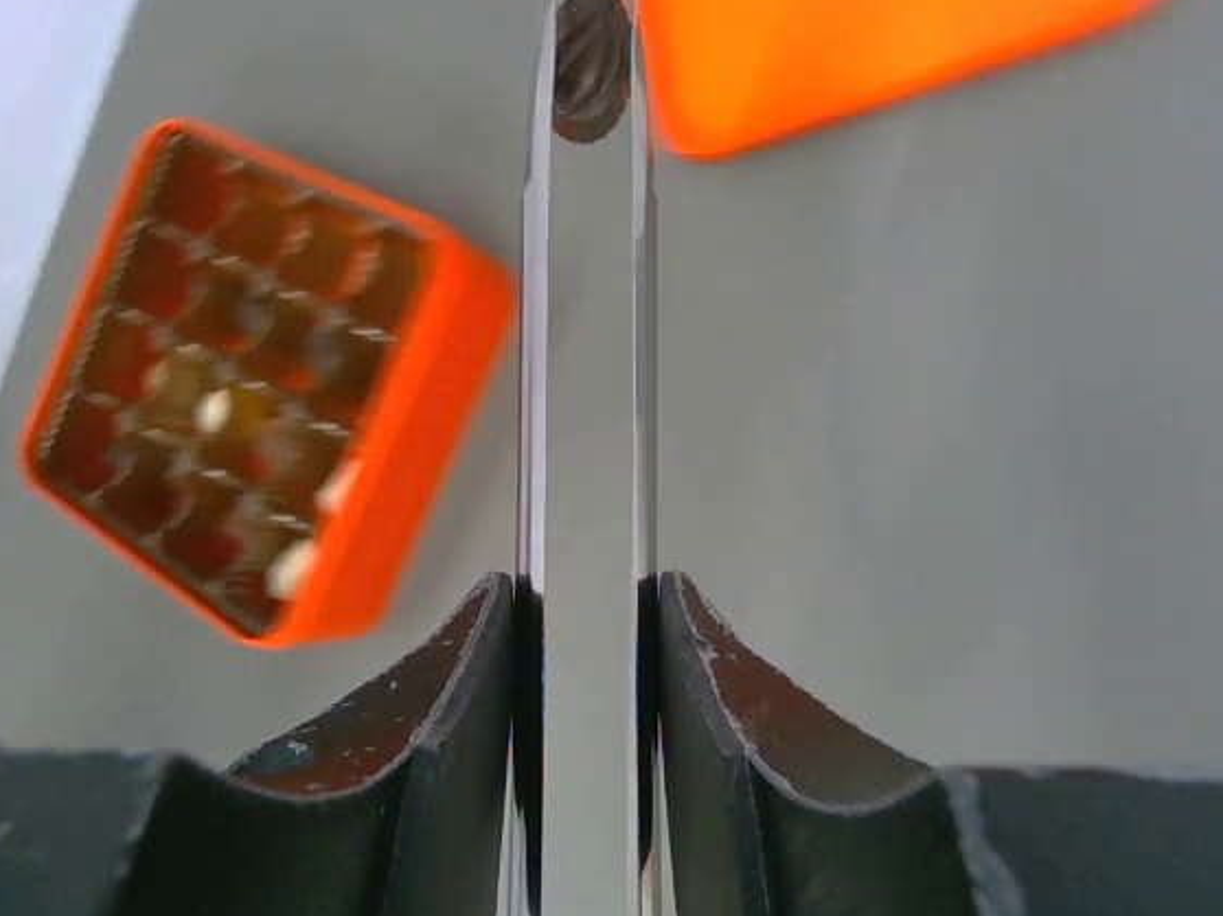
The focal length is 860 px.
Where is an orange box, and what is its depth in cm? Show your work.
Location: (277, 351)
Endpoints: (174, 592), (345, 184)
Span in pixels = √((345 − 174)² + (592 − 184)²) = 442 px
Actual span ≈ 18.4 cm
Distance = focal length × actual span / span in pixels = 860 × 18.4 / 442 = 35.8 cm
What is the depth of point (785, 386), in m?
0.33
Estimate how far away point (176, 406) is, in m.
0.39
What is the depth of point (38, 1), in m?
0.50
